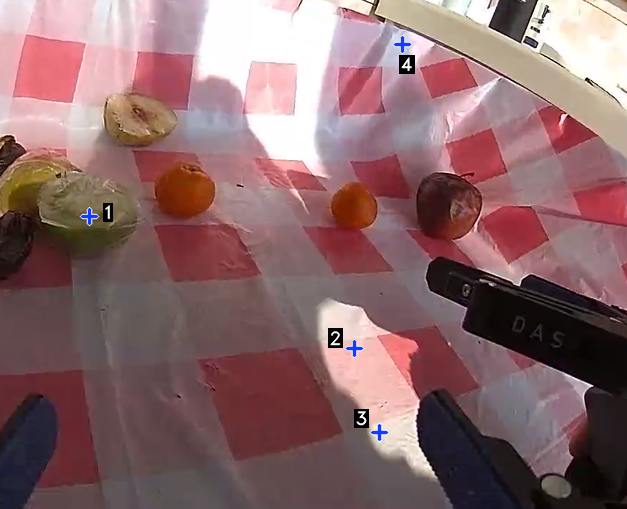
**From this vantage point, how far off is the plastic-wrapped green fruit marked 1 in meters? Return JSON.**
{"answer_m": 0.206}

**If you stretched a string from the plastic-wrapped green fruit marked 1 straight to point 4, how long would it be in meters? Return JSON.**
{"answer_m": 0.418}

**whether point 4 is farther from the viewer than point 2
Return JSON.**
{"answer": true}

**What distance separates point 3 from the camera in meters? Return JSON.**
{"answer_m": 0.207}

